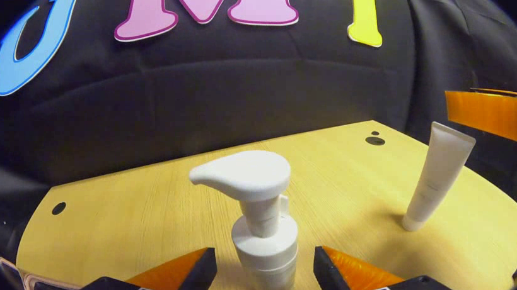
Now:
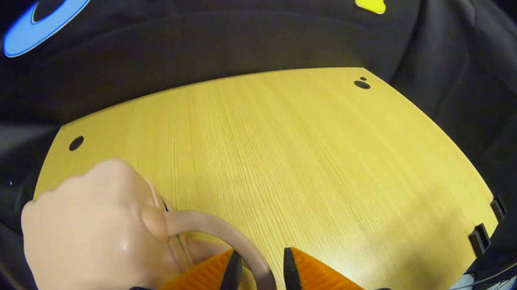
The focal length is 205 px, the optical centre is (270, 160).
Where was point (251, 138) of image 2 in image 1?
hidden
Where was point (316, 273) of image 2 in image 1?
on the gripper
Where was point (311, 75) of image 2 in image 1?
[315, 137]
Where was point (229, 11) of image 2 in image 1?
[205, 65]
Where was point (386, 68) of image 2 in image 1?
[398, 115]
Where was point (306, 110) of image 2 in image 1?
[311, 182]
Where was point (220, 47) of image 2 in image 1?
[203, 111]
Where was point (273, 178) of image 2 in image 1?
hidden
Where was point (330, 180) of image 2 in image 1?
hidden
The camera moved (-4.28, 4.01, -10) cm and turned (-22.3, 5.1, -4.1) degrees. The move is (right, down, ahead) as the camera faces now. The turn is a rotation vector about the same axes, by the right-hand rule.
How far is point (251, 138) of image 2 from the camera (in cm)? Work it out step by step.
Same point in image 1: hidden, so can't triangulate
Depth ≈ 40.9 cm
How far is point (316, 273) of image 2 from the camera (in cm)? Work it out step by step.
Same point in image 1: it moves with the camera, so can't triangulate
Depth ≈ 10.3 cm
